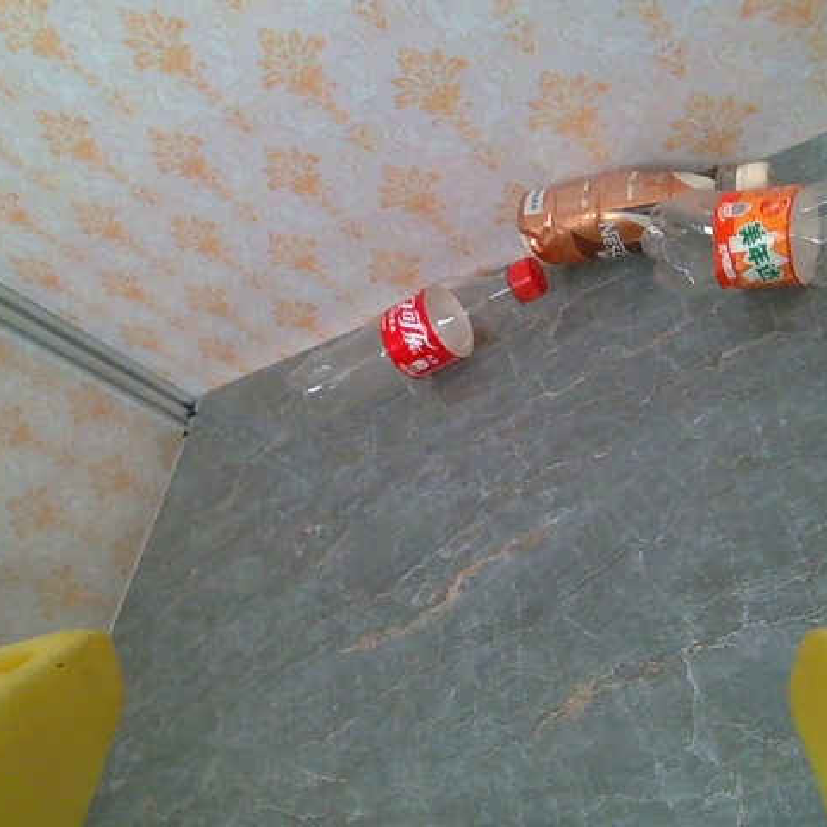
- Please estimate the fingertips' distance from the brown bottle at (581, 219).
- approx 40.4 centimeters
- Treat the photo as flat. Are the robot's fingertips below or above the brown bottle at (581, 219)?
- below
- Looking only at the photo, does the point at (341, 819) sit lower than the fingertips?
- yes
